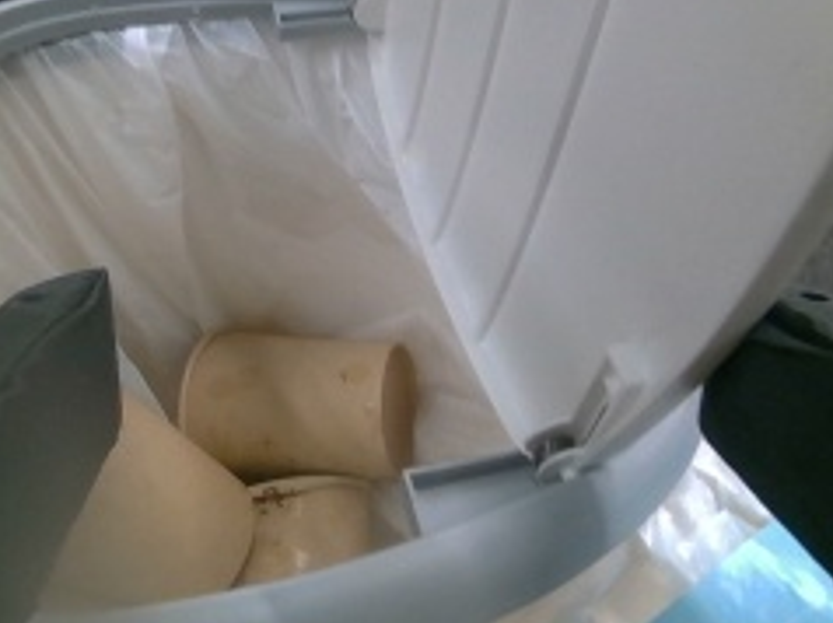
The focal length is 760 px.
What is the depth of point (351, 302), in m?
0.314
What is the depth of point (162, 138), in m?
0.250
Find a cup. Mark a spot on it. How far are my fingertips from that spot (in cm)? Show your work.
Where the fingertips would meet: at (402, 306), depth ≈ 11.2 cm
Cup: at (295, 404), depth ≈ 29.9 cm
Forward = object depth − fingertip depth = 29.9 − 11.2 = 18.7 cm
Right of the fingertips ≈ -2.7 cm
Down from the fingertips ≈ 4.9 cm
Distance = √(forward² + right² + down²) = √(18.7² + (-2.7)² + 4.9²) = 19.5 cm
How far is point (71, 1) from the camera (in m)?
0.220
